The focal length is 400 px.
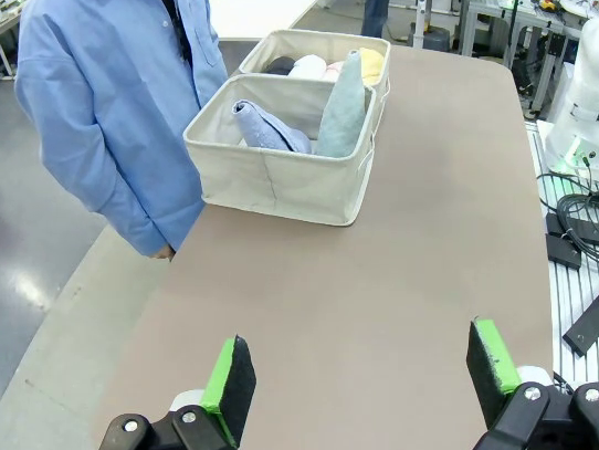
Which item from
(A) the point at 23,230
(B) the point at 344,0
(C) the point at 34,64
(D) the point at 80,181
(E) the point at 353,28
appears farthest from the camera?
(B) the point at 344,0

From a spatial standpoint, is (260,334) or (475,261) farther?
(475,261)

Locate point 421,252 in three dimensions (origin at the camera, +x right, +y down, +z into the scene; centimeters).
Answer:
(19.0, 4.3, 60.4)

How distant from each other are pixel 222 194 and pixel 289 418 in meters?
0.38

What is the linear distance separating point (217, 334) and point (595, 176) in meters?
1.01

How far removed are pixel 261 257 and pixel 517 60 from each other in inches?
109.22

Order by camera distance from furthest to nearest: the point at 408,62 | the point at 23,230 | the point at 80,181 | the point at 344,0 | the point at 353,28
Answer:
the point at 344,0
the point at 353,28
the point at 23,230
the point at 408,62
the point at 80,181

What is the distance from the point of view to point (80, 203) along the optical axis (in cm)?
203.2

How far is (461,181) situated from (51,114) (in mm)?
737

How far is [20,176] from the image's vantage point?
7.435ft

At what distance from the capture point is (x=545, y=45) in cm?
217.6

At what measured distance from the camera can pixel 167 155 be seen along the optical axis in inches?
29.89

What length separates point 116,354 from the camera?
4.674 ft

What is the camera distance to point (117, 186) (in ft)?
2.42

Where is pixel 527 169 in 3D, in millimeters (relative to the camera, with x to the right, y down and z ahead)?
(459, -112, 713)

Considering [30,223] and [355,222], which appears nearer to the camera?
[355,222]

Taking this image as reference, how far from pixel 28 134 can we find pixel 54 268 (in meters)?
1.54

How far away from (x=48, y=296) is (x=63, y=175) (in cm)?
132.2

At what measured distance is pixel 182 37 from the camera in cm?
70.4

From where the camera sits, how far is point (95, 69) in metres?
0.58

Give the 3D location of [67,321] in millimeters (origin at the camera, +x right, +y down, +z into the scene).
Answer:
(-1031, 424, 1541)

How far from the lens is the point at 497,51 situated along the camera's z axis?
257.4 cm

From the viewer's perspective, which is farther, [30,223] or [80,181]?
[30,223]
